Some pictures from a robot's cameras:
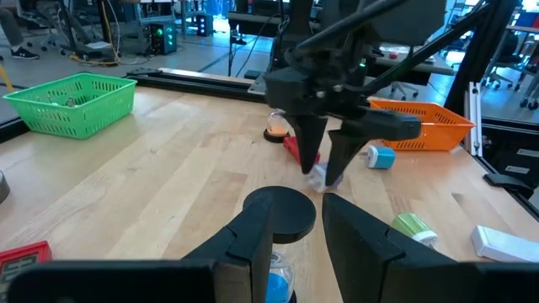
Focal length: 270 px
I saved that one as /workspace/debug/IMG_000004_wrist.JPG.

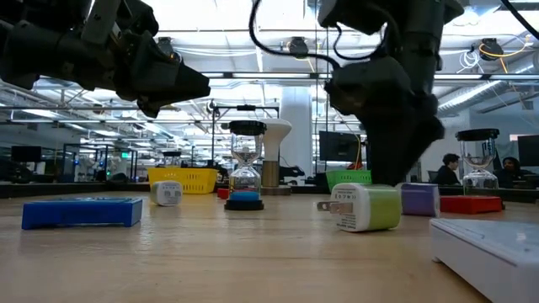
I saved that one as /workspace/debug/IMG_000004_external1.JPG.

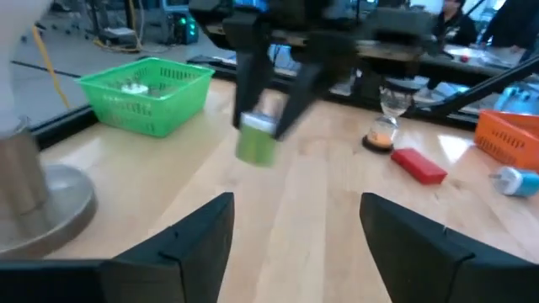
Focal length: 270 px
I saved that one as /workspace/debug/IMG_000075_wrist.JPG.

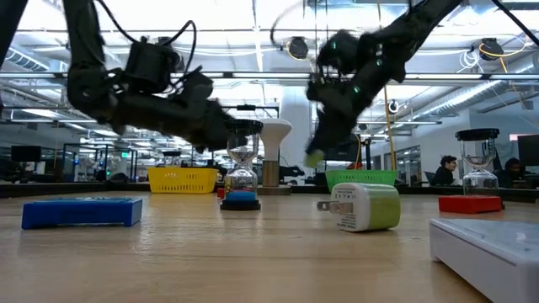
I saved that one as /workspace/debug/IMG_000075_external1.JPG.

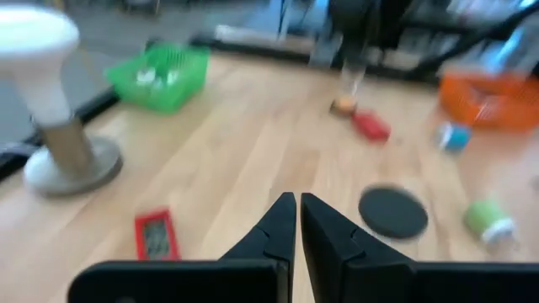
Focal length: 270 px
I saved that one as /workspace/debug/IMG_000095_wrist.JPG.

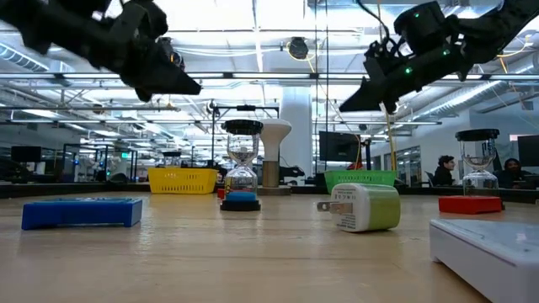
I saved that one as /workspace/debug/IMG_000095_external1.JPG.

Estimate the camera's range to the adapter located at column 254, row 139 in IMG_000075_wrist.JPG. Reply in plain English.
Close to 20.5 centimetres.

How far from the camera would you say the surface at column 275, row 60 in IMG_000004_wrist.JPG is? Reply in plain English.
About 58.3 centimetres from the camera.

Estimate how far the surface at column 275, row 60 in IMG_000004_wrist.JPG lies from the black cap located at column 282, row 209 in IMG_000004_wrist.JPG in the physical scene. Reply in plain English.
Just about 47.8 centimetres.

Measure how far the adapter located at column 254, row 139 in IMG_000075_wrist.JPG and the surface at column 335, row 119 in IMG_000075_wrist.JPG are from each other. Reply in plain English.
Approximately 29.3 centimetres.

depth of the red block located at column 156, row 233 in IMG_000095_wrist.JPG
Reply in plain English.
26.0 centimetres, roughly.

